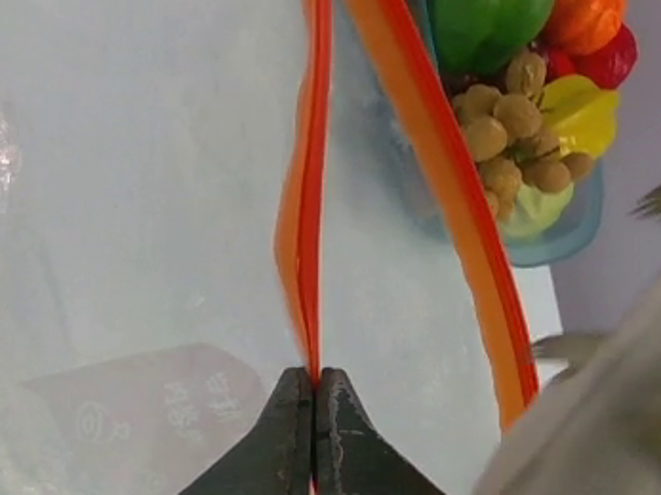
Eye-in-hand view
How far from the camera would you say the zip-top bag at pixel column 33, row 214 is?
about 33.8 cm
distance from camera to the blue tray at pixel column 555, row 240?
about 59.1 cm
Work out how far pixel column 231, row 71 is from the blue tray at pixel column 555, row 240.
about 29.4 cm
I want to know how far pixel column 431, row 265 is from the camera.
about 58.6 cm
What's the camera depth reading for pixel column 572, row 238?
about 60.8 cm
Which has the larger distance to the camera, pixel column 252, row 393 or pixel column 134, row 389?
pixel column 252, row 393
How far does the camera sit from pixel column 109, row 149?
about 37.4 cm
